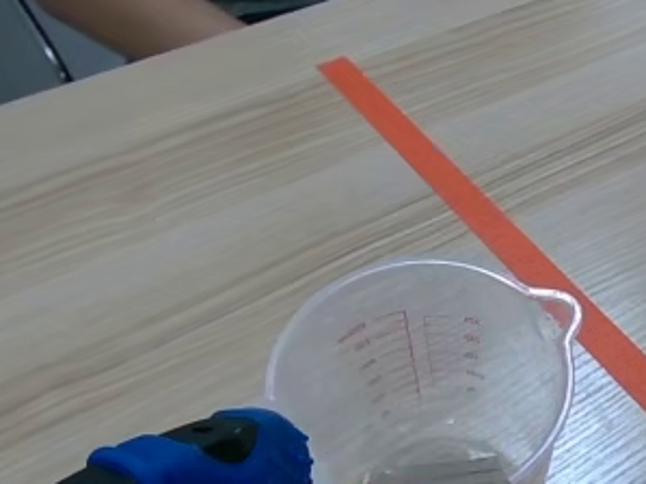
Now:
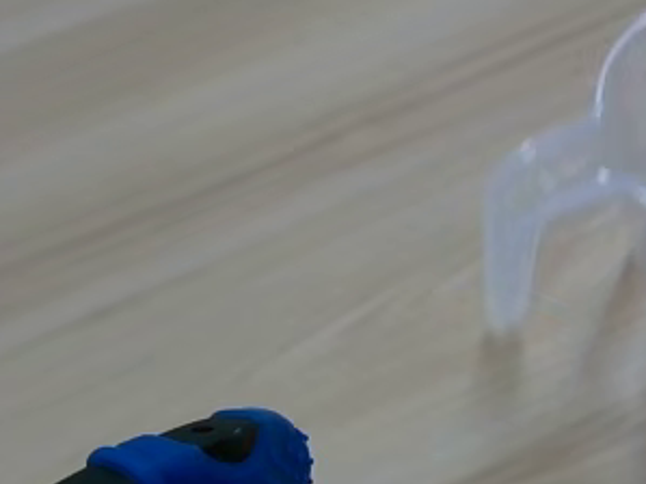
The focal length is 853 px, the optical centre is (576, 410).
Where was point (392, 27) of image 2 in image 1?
[91, 277]
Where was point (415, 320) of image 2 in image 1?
out of view
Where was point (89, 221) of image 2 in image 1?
out of view
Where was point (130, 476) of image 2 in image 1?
on the gripper
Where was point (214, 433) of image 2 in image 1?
on the gripper
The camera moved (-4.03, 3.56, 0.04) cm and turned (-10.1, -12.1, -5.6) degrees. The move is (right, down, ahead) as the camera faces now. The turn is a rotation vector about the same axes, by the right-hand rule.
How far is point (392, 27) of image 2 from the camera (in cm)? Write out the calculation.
Match in image 1: (91, 277)
Lens distortion: too large to triangulate
Estimated depth ≈ 40.8 cm
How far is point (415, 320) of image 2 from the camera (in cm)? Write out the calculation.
Match in image 1: out of view, so can't triangulate
Estimated depth ≈ 33.4 cm
